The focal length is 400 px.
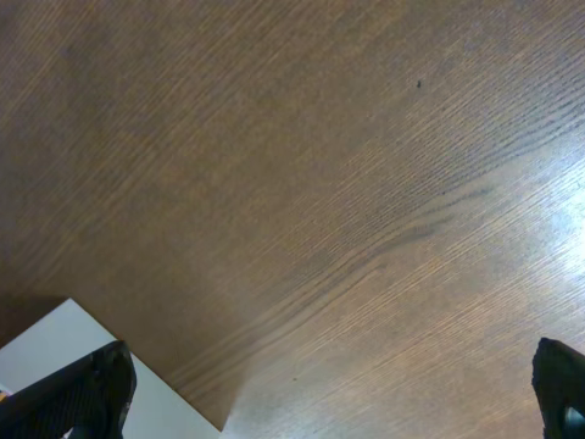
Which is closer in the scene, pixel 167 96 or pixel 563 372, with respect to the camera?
pixel 563 372

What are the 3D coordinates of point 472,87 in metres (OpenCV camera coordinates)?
(0.121, -0.089, 0.255)

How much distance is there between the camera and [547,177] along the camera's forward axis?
26.5 centimetres

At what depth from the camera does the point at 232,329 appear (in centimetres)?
34.9

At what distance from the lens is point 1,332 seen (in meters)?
0.390

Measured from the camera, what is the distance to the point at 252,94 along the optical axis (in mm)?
281

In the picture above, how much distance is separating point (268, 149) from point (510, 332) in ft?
0.793

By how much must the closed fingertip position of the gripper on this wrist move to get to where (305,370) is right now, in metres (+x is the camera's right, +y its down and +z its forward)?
(0.004, 0.099, 0.255)

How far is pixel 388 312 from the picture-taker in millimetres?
319

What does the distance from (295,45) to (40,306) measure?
0.319m

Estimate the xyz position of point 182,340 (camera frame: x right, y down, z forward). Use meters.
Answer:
(-0.097, 0.108, 0.361)

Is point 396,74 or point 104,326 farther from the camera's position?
point 104,326

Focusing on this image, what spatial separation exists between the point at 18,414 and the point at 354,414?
33.9 centimetres

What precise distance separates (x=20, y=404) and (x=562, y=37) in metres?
0.311

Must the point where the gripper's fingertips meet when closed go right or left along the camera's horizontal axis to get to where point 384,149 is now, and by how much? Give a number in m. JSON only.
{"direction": "right", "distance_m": 0.058}

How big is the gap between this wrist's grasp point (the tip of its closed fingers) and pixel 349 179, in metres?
0.207

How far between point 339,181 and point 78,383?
0.757ft

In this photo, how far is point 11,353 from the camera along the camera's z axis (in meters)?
0.298

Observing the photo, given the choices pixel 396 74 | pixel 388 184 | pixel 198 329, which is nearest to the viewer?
pixel 396 74

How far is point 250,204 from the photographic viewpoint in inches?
12.11

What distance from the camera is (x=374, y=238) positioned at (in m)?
0.300

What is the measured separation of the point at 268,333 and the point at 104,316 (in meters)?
0.149

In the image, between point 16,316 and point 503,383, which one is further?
point 16,316

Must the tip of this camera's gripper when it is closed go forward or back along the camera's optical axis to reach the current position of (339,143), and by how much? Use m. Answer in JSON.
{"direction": "forward", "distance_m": 0.187}

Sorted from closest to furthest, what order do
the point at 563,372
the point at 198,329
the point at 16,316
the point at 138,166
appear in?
the point at 563,372 < the point at 138,166 < the point at 198,329 < the point at 16,316

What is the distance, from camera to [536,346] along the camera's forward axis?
308mm

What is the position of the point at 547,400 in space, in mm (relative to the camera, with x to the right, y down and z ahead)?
(55, 39, 81)
